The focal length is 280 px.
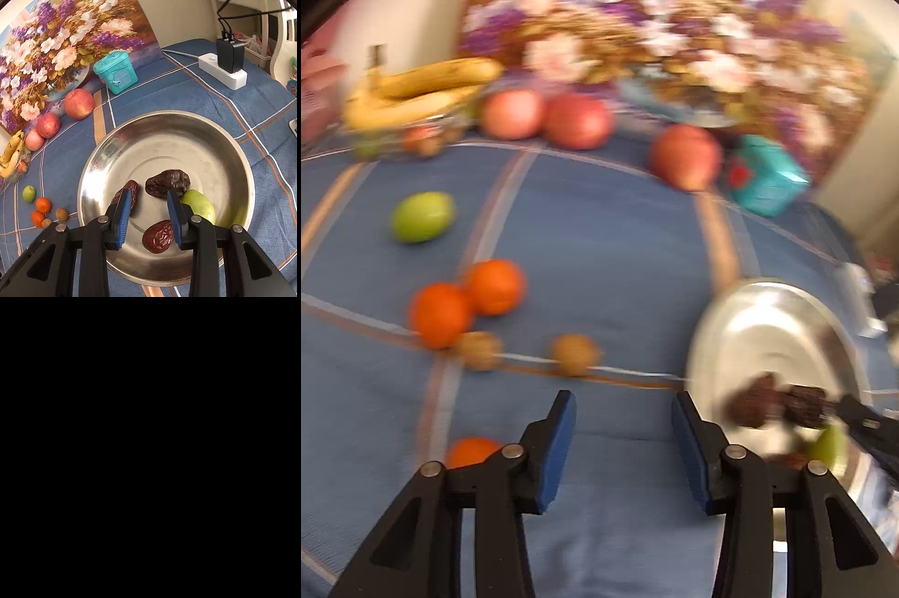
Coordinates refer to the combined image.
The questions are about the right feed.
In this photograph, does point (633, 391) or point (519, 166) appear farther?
point (519, 166)

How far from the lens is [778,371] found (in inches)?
8.39

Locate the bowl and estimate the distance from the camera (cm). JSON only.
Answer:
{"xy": [768, 322], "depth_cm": 23.0}

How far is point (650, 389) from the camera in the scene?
0.592 ft

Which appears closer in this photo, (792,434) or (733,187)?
(792,434)

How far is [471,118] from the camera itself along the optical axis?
261 mm

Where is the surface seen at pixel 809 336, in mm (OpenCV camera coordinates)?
(216, 35, 232)

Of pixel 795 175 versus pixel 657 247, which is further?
pixel 795 175

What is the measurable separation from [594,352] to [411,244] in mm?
174

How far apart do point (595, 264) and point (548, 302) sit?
49 mm

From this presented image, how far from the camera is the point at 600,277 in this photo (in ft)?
0.704

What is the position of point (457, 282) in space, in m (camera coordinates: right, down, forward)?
(-0.104, -0.014, 0.188)

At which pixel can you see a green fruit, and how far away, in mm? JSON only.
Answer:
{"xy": [422, 217], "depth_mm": 179}

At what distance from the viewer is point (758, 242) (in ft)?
0.931

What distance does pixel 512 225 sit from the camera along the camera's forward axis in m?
0.221

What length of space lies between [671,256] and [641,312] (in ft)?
0.208

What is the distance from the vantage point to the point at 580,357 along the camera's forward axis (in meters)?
0.164

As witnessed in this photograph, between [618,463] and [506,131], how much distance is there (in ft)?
1.107

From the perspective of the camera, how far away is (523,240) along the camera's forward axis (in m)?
0.216
